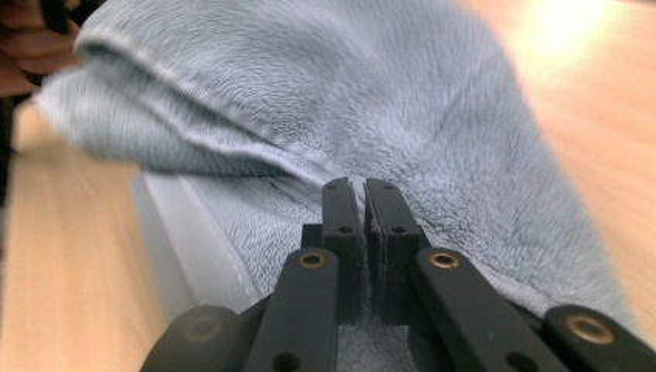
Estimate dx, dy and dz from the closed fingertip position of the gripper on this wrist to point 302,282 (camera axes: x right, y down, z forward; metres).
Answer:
(-0.014, 0.012, -0.049)

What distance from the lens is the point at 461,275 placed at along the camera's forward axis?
2.59 inches

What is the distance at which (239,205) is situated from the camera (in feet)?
0.573

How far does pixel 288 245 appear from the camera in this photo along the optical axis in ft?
0.516

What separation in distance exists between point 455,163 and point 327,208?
0.330 feet

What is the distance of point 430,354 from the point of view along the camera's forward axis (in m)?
0.066

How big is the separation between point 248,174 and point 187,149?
33 millimetres

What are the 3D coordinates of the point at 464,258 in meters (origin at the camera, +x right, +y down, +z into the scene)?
(0.029, 0.015, 0.072)

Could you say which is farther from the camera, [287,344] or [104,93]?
[104,93]

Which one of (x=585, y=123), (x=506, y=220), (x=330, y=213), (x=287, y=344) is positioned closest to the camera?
(x=287, y=344)

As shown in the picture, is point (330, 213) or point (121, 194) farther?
point (121, 194)

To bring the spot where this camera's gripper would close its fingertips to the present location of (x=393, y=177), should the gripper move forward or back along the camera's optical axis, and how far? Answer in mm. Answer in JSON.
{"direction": "forward", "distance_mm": 49}

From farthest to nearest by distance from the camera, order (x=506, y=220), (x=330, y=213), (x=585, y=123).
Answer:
1. (x=585, y=123)
2. (x=506, y=220)
3. (x=330, y=213)

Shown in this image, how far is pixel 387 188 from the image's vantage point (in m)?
0.108

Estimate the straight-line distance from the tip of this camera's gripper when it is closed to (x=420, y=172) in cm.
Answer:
6.4

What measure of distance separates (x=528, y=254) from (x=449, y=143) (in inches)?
2.45

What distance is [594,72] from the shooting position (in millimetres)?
282

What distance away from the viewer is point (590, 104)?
0.257 m

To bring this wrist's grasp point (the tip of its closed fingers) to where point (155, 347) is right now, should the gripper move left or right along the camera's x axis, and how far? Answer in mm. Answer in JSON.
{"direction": "left", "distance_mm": 36}

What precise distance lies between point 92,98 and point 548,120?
0.302m

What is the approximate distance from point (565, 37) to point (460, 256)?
0.359 metres

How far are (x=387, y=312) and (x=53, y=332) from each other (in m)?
0.230

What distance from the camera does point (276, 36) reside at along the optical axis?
17.0 centimetres

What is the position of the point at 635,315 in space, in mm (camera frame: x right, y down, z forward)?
(143, 60, 156)

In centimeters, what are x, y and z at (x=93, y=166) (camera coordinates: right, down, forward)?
(-22.3, -1.8, 31.9)

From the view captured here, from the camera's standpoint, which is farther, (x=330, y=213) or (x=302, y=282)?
(x=330, y=213)

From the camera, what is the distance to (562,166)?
0.222 metres
